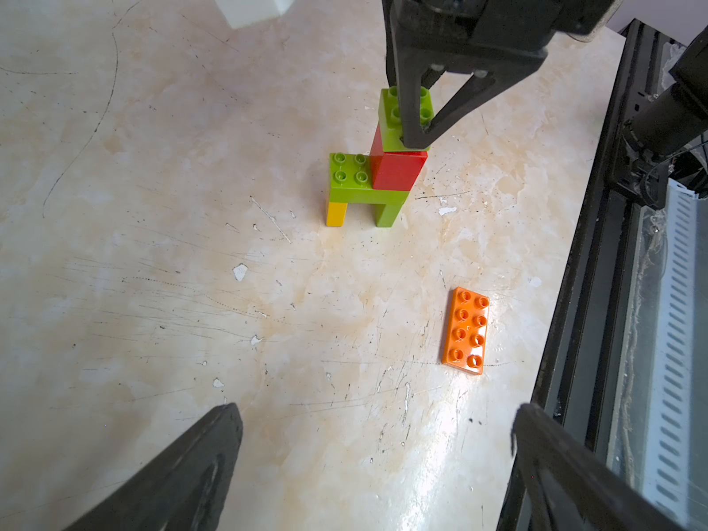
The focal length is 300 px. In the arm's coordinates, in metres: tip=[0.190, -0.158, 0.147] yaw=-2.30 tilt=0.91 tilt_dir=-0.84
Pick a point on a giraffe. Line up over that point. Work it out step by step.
Giraffe: at (373, 182)
Spot straight below the gripper: (345, 410)
Error right in the picture ≈ 0.012 m
Error up in the picture ≈ 0.145 m
Picture right, in the arm's axes = (cos(yaw), sin(yaw)) = (cos(-2.30), sin(-2.30)) = (-0.666, -0.746)
Picture up, in the arm's axes = (-sin(yaw), cos(yaw)) = (0.746, -0.666)
Move = error right × picture right + error up × picture up = 0.012 × (-0.666, -0.746) + 0.145 × (0.746, -0.666) = (0.100, -0.106) m
Target = tip + move = (0.190, -0.158) + (0.100, -0.106) = (0.290, -0.264) m
Length of the move = √(0.100² + (-0.106)²) = 0.146 m
Lined up to begin with (within 0.02 m)? 0.146 ≥ 0.02, so no
